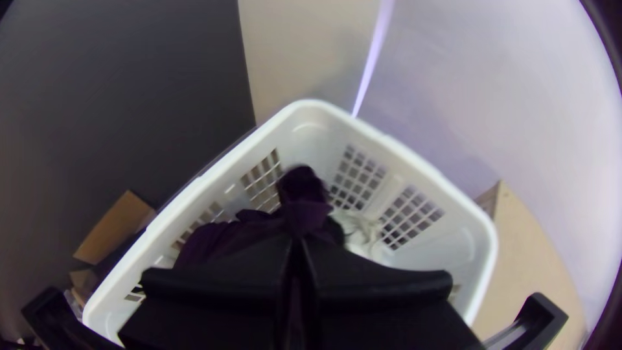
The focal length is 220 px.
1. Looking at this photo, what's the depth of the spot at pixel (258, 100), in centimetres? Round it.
108 centimetres
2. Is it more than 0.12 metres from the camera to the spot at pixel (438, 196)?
Yes
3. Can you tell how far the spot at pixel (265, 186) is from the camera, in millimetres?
399 millimetres
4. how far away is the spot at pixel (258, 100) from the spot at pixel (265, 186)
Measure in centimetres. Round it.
81 centimetres
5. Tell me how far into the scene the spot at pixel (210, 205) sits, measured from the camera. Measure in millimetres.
305 millimetres
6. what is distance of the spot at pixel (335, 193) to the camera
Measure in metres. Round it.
0.47 metres
